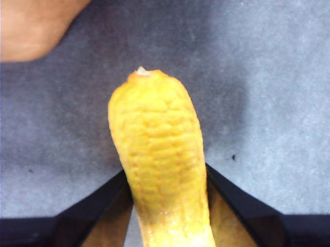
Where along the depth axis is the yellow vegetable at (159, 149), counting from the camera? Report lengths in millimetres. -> The yellow vegetable at (159, 149) sits about 99 mm away.
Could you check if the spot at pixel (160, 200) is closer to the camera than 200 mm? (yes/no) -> yes
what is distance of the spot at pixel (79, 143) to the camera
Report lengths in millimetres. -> 130 mm or so.
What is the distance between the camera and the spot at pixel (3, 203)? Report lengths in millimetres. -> Depth: 125 mm.
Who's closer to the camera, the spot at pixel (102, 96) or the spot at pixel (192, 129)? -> The nearer one is the spot at pixel (192, 129).
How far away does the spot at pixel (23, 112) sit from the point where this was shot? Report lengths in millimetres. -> Depth: 122 mm.
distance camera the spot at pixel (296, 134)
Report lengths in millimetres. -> About 159 mm.
